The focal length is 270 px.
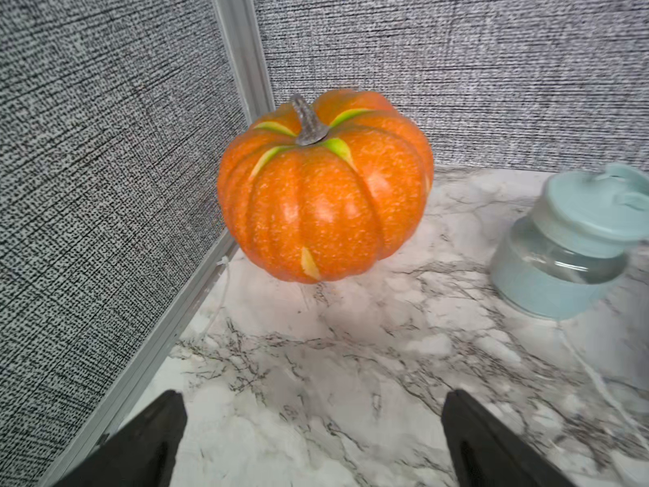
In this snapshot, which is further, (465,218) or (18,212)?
(465,218)

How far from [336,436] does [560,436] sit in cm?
15.6

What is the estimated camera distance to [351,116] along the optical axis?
260 millimetres

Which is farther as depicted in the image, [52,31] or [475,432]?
[52,31]

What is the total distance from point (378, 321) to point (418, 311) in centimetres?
4.0

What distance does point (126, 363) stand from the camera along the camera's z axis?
311 millimetres

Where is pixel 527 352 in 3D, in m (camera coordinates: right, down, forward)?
(0.168, 0.085, 0.236)

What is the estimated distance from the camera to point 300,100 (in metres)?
0.248

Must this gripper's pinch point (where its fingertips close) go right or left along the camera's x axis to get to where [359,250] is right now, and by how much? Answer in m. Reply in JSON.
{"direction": "right", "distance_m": 0.034}

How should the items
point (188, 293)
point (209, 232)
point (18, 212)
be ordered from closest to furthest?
point (18, 212) < point (188, 293) < point (209, 232)

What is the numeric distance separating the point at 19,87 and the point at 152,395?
0.257 metres

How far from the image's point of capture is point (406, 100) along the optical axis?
412 millimetres

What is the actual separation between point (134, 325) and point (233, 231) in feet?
0.619

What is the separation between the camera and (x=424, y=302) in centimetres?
27.4

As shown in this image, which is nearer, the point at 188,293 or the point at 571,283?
the point at 571,283

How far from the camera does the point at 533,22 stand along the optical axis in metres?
0.326

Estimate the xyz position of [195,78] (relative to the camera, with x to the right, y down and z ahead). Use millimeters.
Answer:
(-172, -205, 353)

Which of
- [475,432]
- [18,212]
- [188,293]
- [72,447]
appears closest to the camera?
[475,432]

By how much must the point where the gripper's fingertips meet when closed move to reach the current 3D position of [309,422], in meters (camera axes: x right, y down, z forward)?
(-0.006, 0.082, 0.120)

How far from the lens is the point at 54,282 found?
23.3 cm

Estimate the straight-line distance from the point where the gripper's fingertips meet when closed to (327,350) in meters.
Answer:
0.161

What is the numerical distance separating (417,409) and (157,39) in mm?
432

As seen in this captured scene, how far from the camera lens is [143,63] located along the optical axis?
0.939 ft

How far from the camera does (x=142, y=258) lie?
315 mm

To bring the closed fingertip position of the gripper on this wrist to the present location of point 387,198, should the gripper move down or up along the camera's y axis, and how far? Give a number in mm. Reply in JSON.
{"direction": "up", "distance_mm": 85}

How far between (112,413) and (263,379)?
0.181 metres

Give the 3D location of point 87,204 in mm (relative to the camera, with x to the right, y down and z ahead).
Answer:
(-233, -36, 252)
